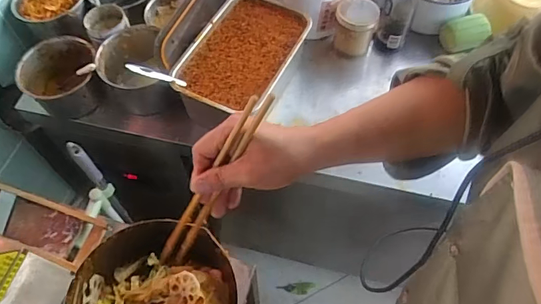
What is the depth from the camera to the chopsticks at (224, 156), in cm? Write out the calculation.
Edge pixels: (270, 94), (174, 261)
Physical size across the line of sight ≈ 21.1 cm
Apparent size = √((270 - 174)² + (261 - 94)²) = 193 px
Focal length ≈ 440 px
Distance from the camera = focal length · physical size / apparent size = 440 · 21.1 / 193 = 48.1 cm
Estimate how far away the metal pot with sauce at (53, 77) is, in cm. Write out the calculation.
Edge pixels: (15, 82), (99, 83)
Physical size across the line of sight ≈ 17.6 cm
Apparent size = √((99 - 15)² + (83 - 82)²) = 84 px
Distance from the camera = focal length · physical size / apparent size = 440 · 17.6 / 84 = 92.2 cm
